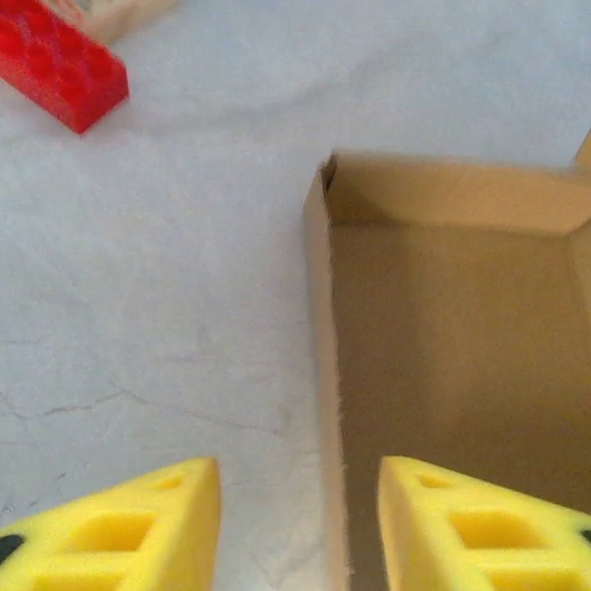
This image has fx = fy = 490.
[request] A card covers exactly one half of the image, left or right. Which half must it be if the small red block @ x=18, y=37 is hidden?
[reply] left
[request] Which side edge of the image is the small red block @ x=18, y=37 not close to, right or left?
[reply] right
